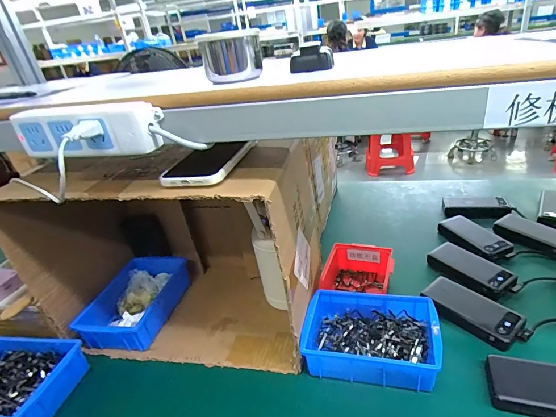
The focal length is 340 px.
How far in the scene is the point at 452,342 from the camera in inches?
20.33

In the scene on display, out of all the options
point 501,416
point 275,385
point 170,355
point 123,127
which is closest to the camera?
point 123,127

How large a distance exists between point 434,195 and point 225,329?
2.322 feet

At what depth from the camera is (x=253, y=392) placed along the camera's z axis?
525mm

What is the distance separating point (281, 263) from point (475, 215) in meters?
0.642

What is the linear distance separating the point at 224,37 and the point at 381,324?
0.471m

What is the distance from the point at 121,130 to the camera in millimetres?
373

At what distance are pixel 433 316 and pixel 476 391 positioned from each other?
0.366ft

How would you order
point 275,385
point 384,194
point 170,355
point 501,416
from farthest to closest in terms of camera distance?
point 384,194 → point 170,355 → point 275,385 → point 501,416

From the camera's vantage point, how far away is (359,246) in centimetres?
69.2

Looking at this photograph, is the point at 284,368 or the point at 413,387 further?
the point at 284,368

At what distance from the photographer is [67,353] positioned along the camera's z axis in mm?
578

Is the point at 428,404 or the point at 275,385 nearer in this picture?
the point at 428,404

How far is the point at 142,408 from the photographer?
546 mm

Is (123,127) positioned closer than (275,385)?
Yes

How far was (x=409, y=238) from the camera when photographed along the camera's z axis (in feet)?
2.620

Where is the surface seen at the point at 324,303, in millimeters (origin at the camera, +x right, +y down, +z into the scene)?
(84, 170, 598)

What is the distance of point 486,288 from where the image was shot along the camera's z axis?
23.42 inches

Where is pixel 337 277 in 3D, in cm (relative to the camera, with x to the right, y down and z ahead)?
(12.8, 14.6, 70.2)

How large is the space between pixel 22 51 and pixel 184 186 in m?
0.635

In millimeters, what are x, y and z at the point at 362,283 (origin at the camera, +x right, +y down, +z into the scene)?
(175, 154, 680)

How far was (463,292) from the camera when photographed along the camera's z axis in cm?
58.3

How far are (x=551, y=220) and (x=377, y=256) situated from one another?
1.520 ft
